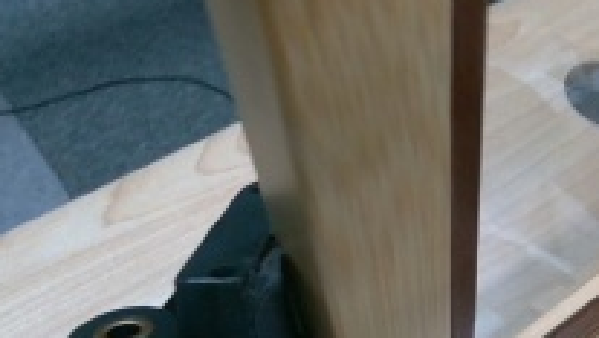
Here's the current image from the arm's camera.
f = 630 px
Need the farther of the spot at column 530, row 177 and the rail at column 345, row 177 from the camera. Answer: The spot at column 530, row 177.
